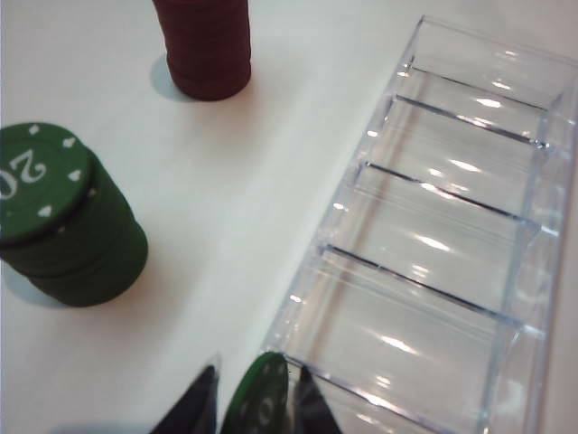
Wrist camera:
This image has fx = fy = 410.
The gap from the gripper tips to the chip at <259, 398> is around 1.4 centimeters.
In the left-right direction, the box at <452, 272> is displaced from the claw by 6.8 centimeters right.
